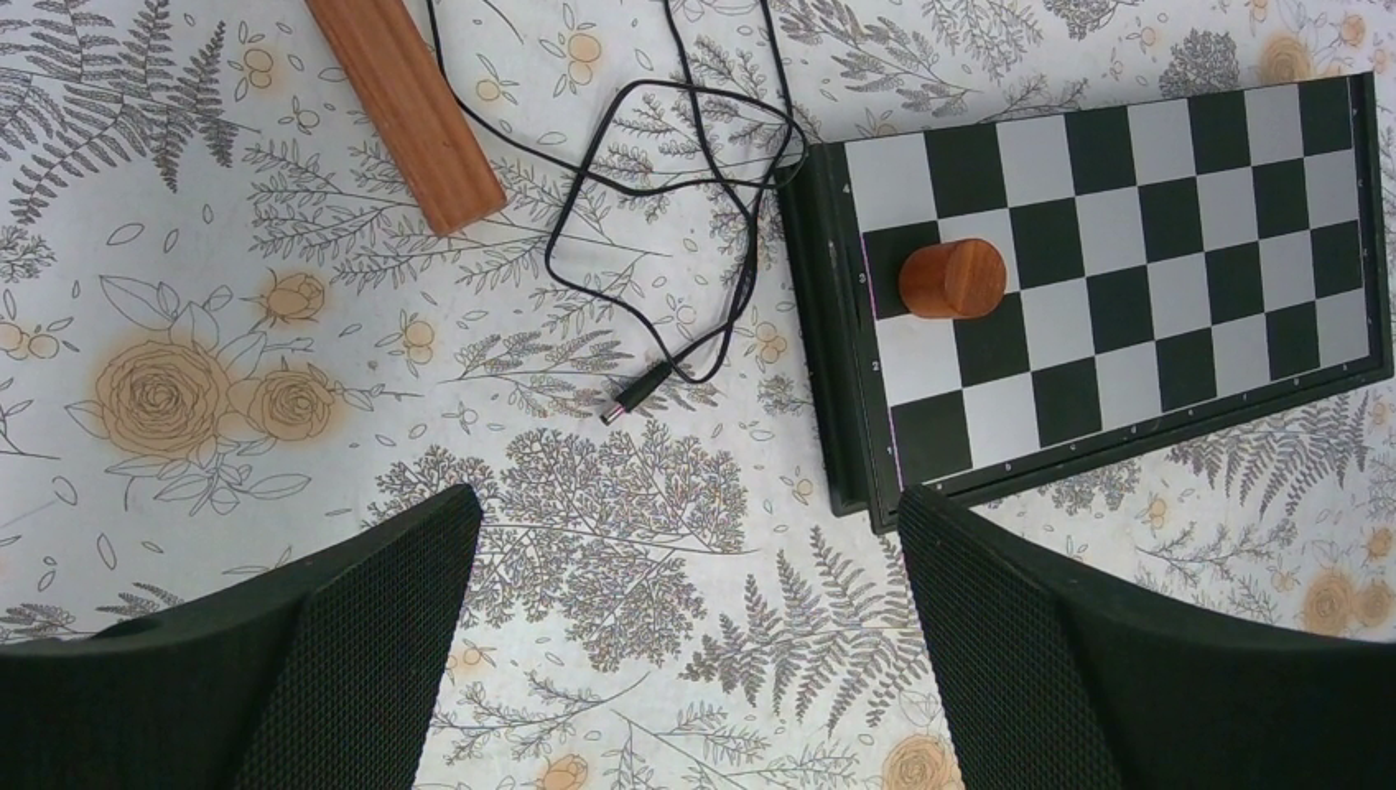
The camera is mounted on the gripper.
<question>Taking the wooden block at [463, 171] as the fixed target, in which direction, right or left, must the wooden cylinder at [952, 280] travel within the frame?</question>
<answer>left</answer>
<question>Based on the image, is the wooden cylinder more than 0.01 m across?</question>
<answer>yes</answer>
